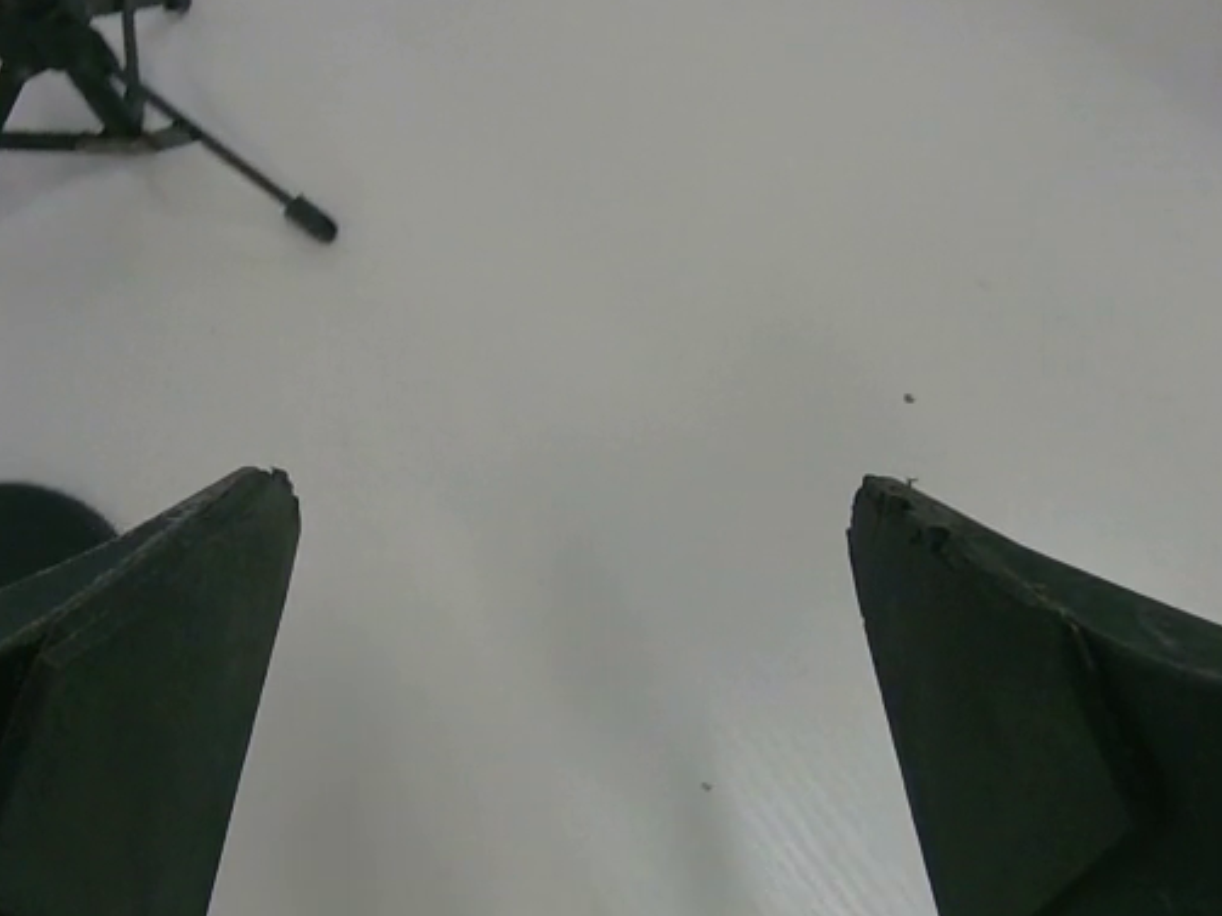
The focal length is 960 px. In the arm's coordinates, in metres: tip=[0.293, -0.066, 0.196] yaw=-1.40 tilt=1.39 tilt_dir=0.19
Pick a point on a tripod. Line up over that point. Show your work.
Tripod: pixel (37, 20)
Where the gripper would land: (620, 708)
Gap right in the picture ≈ -0.204 m
Gap up in the picture ≈ 0.225 m
Picture right, in the arm's axes = (cos(yaw), sin(yaw)) = (cos(-1.40), sin(-1.40)) = (0.170, -0.985)
Picture up, in the arm's axes = (-sin(yaw), cos(yaw)) = (0.985, 0.170)
Move = gap right × picture right + gap up × picture up = -0.204 × (0.170, -0.985) + 0.225 × (0.985, 0.170) = (0.187, 0.239) m
Goal = tip + move = (0.293, -0.066) + (0.187, 0.239) = (0.480, 0.173) m
Length of the move = √(0.187² + 0.239²) = 0.303 m
Already lined up (within 0.02 m)? 0.303 ≥ 0.02, so no
